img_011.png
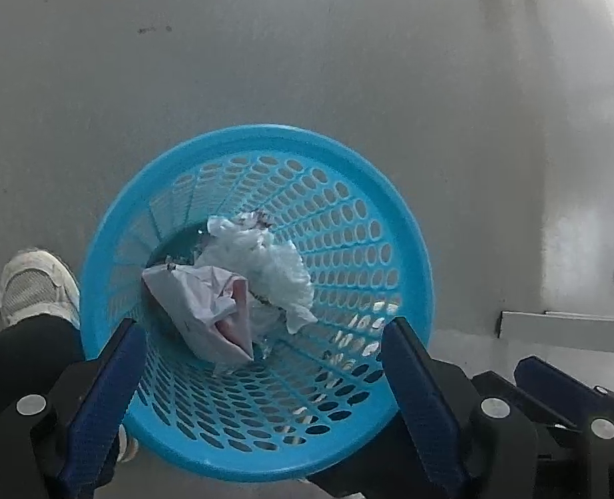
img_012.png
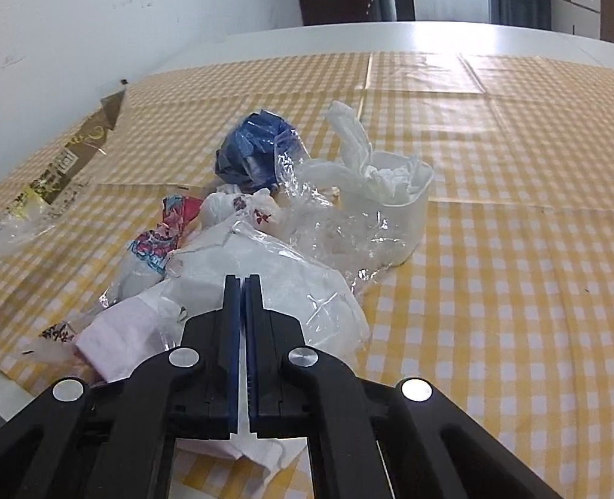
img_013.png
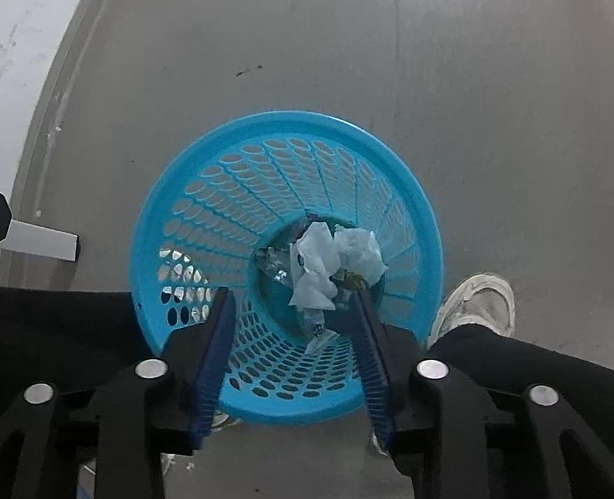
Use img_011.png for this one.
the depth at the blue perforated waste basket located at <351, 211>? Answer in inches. About 13.6 inches
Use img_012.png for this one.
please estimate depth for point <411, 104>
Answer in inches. About 18.3 inches
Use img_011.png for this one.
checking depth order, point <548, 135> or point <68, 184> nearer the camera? Point <68, 184>
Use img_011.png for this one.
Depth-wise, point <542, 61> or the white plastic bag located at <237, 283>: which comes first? The white plastic bag located at <237, 283>
